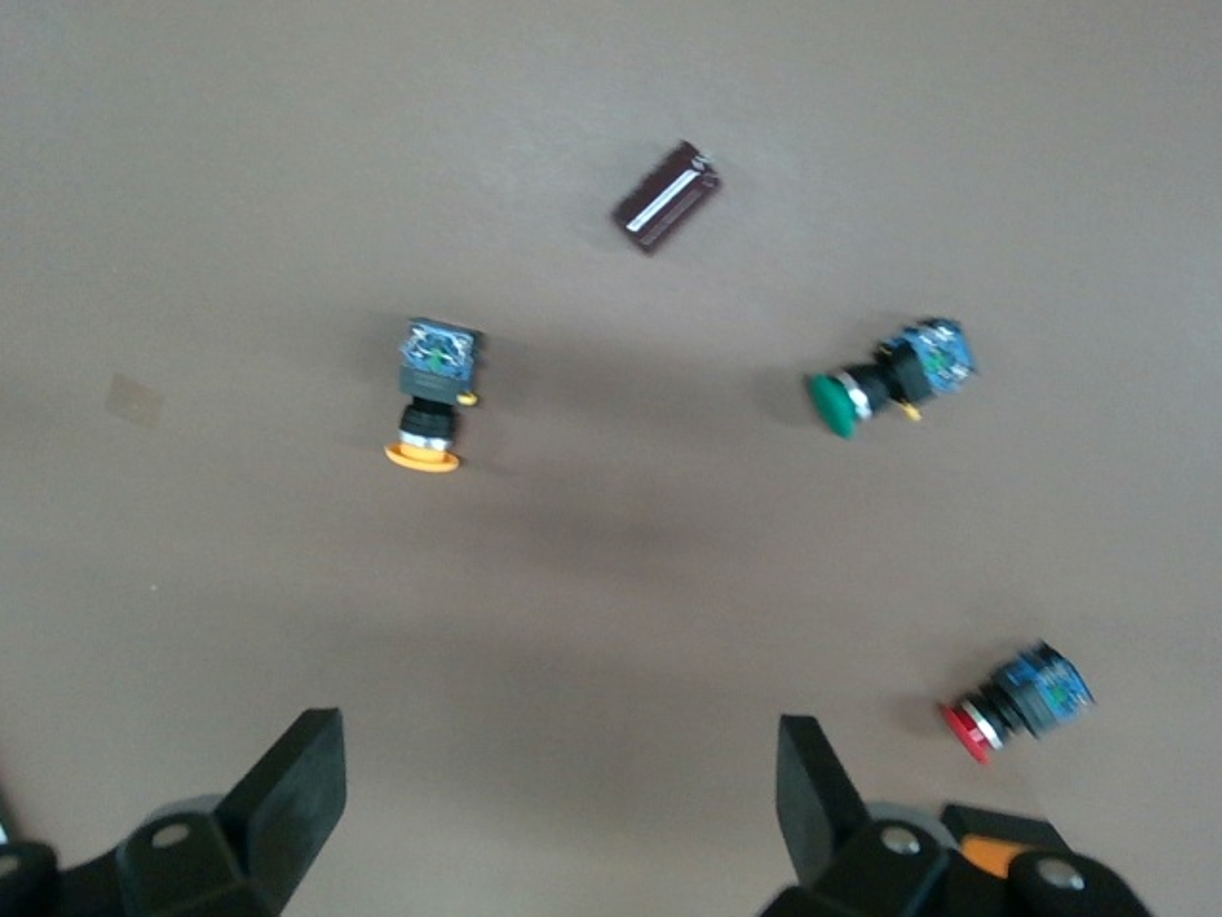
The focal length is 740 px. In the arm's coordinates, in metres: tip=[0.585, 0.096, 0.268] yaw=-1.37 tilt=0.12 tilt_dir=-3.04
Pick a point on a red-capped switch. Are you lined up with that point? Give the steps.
Red-capped switch: at (1012, 705)
Going straight down, the gripper lands at: (597, 455)
Gap right in the image ≈ 0.248 m
Gap up in the image ≈ -0.155 m
Image right, in the arm's axes = (cos(yaw), sin(yaw)) = (cos(-1.37), sin(-1.37)) = (0.199, -0.980)
Image up, in the arm's axes = (-sin(yaw), cos(yaw)) = (0.980, 0.199)
Move = gap right × image right + gap up × image up = 0.248 × (0.199, -0.980) + (-0.155) × (0.980, 0.199) = (-0.103, -0.274) m
Target = tip + move = (0.585, 0.096) + (-0.103, -0.274) = (0.482, -0.178) m
Length of the move = √((-0.103)² + (-0.274)²) = 0.293 m
Lined up (within 0.02 m)? 0.293 ≥ 0.02, so no
